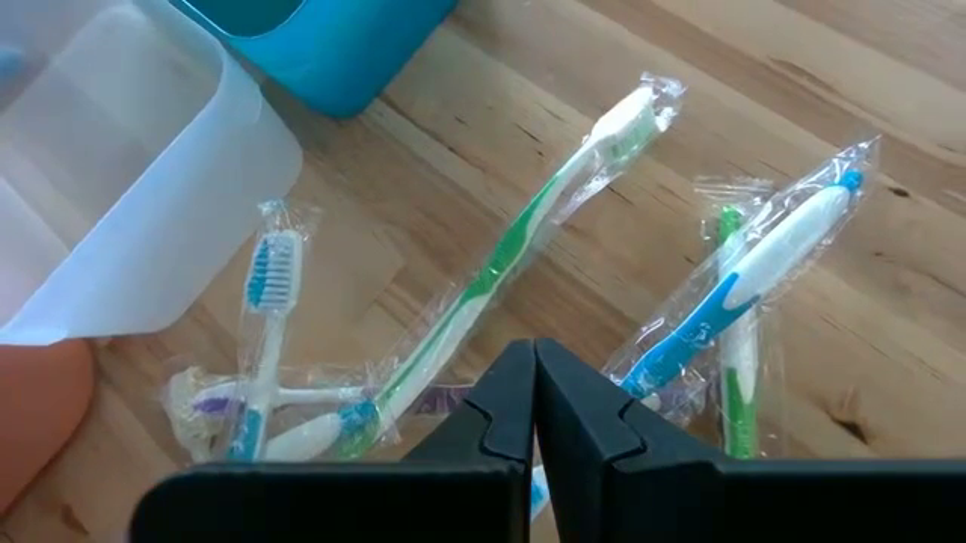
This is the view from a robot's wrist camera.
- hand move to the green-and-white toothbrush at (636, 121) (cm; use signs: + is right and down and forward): 5, -4, 11
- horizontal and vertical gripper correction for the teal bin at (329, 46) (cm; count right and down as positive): -7, -7
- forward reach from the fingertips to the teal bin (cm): 10
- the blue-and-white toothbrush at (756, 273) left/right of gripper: right
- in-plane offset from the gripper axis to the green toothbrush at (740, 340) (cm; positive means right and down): 8, 3
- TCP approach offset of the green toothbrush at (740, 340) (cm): 6
